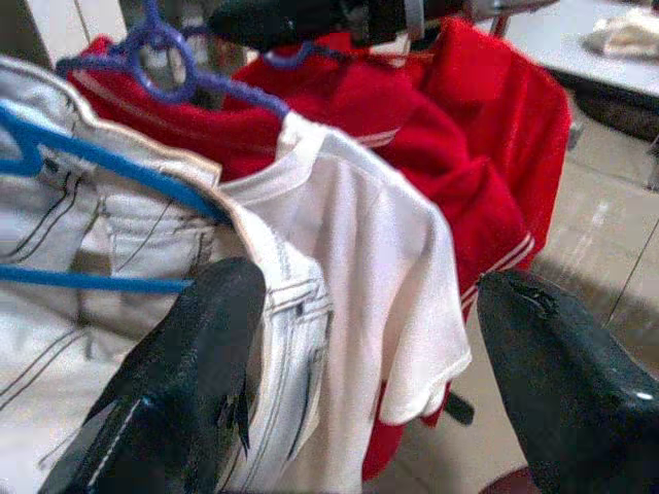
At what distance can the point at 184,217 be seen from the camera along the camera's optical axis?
215mm

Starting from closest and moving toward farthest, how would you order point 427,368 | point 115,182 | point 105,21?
point 115,182 < point 427,368 < point 105,21

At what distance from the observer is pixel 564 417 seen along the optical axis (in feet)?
0.220

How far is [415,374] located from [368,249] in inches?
4.27

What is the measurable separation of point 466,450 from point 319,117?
86.5 centimetres

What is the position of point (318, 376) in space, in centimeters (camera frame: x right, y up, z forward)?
(-0.8, -7.8, 25.2)

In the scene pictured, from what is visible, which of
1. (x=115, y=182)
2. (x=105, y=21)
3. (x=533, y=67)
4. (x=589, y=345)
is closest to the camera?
(x=589, y=345)

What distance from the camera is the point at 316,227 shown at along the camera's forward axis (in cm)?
25.8

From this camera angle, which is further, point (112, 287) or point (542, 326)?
point (112, 287)

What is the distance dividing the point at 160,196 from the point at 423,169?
0.188 m

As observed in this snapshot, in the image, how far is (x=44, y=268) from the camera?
23.8cm

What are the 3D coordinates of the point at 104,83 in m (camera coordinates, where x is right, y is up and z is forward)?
(-0.152, 0.109, 0.277)

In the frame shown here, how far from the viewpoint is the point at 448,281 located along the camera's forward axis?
0.901 feet

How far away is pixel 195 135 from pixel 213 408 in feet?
0.829

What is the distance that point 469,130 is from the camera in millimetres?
423

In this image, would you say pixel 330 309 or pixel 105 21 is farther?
pixel 105 21

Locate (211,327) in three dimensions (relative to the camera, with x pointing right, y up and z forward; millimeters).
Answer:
(-21, -14, 73)

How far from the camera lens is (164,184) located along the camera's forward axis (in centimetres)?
19.9

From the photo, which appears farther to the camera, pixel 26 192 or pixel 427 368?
pixel 427 368

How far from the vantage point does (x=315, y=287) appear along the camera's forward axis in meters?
0.228

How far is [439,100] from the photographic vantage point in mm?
395

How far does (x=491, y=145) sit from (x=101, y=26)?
2.128 feet
